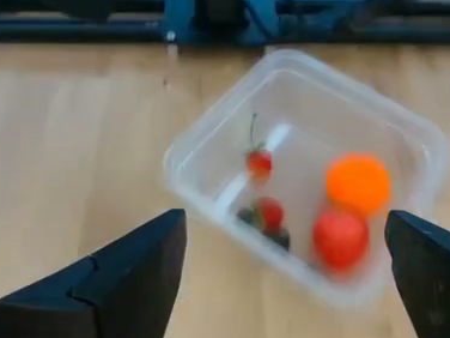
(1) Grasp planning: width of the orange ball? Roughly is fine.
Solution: 50 mm
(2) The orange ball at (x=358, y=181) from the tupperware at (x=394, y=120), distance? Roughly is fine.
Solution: 57 mm
